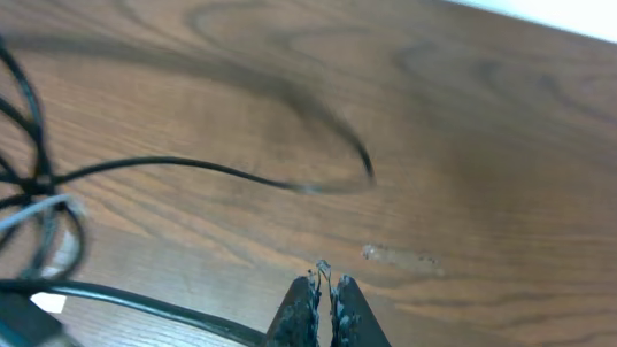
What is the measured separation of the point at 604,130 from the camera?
0.399m

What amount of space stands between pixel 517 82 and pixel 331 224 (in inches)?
10.43

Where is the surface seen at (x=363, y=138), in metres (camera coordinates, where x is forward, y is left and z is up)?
(0.397, -0.059, 0.037)

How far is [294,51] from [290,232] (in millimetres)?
202

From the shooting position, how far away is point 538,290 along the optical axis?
1.178 feet

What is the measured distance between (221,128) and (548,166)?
0.352 metres

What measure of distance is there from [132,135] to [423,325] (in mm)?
353

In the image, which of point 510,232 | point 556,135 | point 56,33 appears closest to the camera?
point 510,232

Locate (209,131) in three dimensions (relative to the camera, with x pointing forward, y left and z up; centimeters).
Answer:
(39.9, 10.4, 4.4)

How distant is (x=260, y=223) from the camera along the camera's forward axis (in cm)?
37.5

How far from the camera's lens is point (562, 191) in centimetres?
38.3

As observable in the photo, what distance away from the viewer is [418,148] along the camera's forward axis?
0.394 metres

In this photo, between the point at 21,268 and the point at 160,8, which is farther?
the point at 160,8

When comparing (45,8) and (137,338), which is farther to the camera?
(45,8)

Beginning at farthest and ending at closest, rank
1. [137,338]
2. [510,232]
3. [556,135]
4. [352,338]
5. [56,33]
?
[56,33]
[556,135]
[510,232]
[137,338]
[352,338]

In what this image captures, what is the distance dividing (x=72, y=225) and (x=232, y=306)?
18.0 cm

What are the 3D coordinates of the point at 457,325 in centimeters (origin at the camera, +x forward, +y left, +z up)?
(35.1, -14.4, -14.7)

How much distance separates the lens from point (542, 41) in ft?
1.394

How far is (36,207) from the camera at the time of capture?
37.9cm

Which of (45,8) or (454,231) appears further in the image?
(45,8)

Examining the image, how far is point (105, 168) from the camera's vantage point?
1.276 feet

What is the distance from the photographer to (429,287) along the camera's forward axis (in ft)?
1.181

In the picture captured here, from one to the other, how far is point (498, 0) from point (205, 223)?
406 mm
